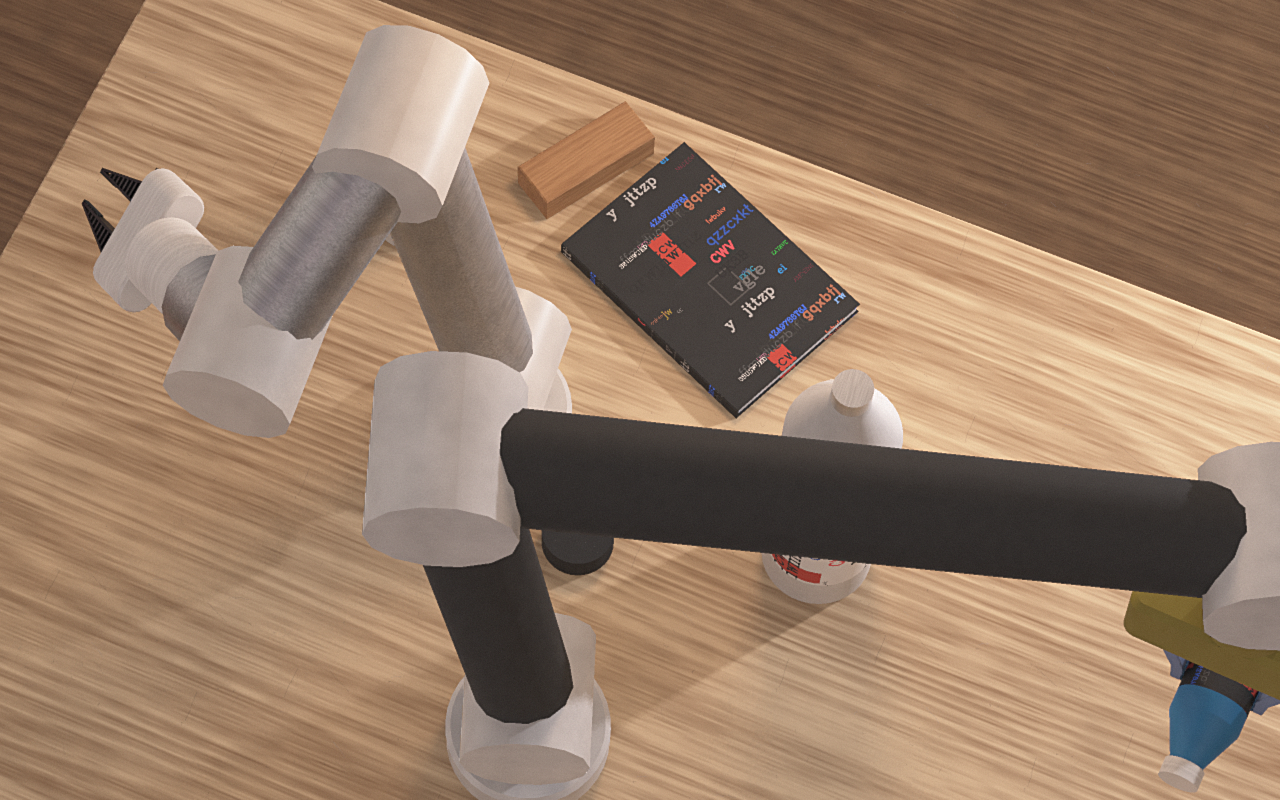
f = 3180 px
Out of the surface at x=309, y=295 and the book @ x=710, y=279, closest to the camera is the surface at x=309, y=295.
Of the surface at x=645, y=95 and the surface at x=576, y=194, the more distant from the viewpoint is the surface at x=645, y=95.
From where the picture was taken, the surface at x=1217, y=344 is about 2.62 meters away.
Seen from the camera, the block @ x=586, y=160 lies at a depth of 2.64 meters.
